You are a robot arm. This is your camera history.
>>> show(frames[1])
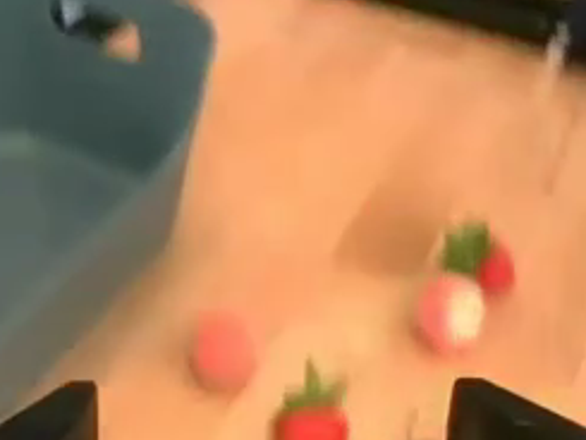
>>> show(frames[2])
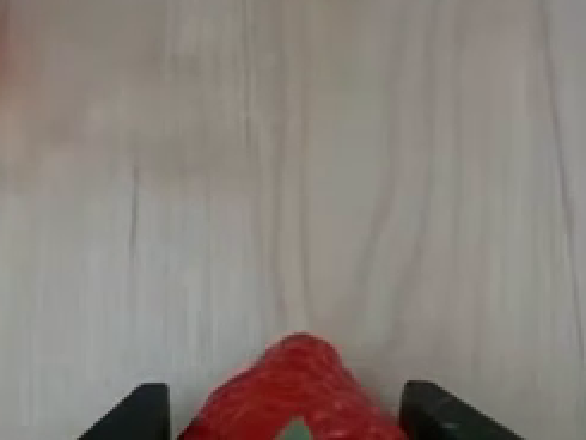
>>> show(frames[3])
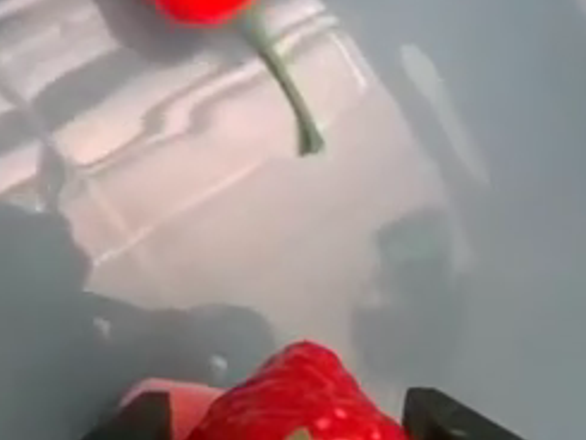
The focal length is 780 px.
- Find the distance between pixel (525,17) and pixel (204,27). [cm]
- About 6.9 cm
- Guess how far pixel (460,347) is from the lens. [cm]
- About 15.9 cm
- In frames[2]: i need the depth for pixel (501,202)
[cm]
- About 12.4 cm
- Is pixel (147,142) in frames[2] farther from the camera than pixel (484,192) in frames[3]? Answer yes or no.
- No
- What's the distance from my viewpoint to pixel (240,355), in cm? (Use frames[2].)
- About 11.7 cm
